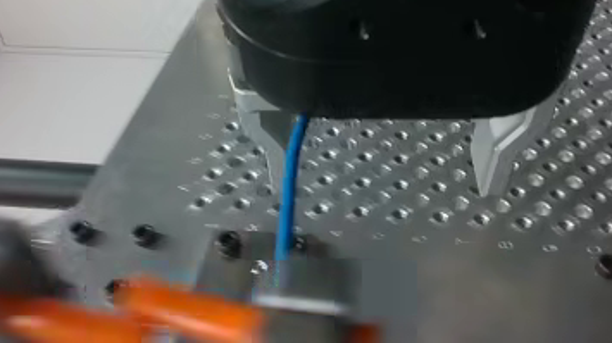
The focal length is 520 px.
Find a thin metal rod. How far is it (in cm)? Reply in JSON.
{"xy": [33, 183], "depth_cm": 31.9}
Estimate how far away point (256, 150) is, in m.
0.30
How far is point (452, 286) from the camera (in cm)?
22.9
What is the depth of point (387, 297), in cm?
22.5
